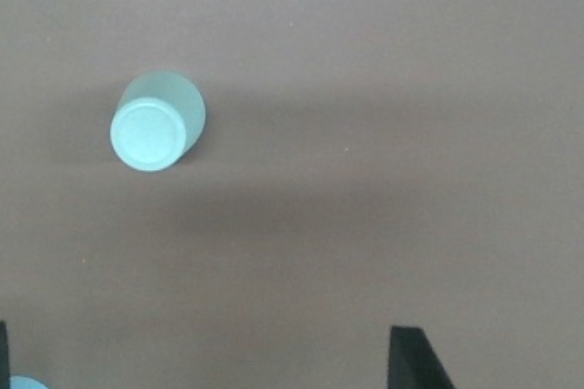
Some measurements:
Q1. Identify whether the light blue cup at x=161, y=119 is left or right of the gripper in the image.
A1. To grasp the light blue cup at x=161, y=119, the jaws have to slide left.

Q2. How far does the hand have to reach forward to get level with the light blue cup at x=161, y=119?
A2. Looking down the gripper's axis, the fingertips are behind the light blue cup at x=161, y=119 by 31.4 cm.

